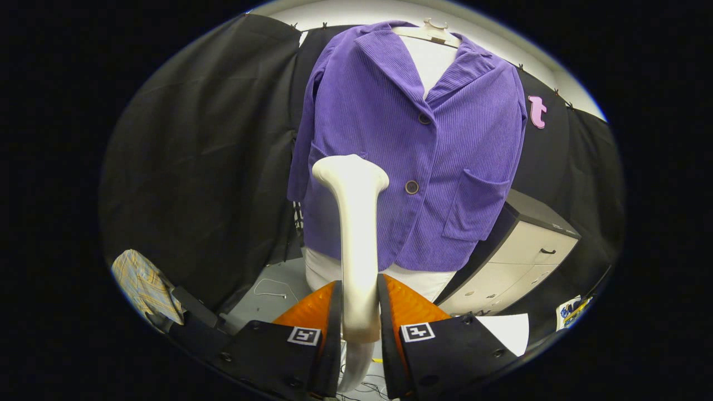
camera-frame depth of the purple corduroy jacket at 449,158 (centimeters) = 27
